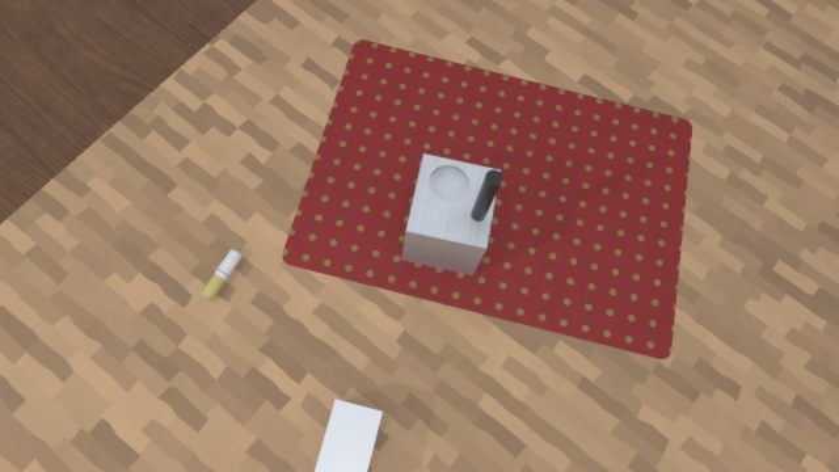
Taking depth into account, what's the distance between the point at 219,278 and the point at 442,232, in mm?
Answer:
187 millimetres
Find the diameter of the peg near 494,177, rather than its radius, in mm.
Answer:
12 millimetres
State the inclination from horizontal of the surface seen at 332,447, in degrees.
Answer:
0°
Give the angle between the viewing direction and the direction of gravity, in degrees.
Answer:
20°
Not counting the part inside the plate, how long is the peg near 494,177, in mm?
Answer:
65 millimetres
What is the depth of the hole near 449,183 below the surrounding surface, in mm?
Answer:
6 millimetres
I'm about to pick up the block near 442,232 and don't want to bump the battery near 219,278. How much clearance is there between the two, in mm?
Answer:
133 millimetres
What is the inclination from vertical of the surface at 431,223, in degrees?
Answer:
90°
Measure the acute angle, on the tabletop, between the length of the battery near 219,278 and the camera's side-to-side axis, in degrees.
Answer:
62°
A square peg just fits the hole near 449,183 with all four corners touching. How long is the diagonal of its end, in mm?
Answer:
31 millimetres
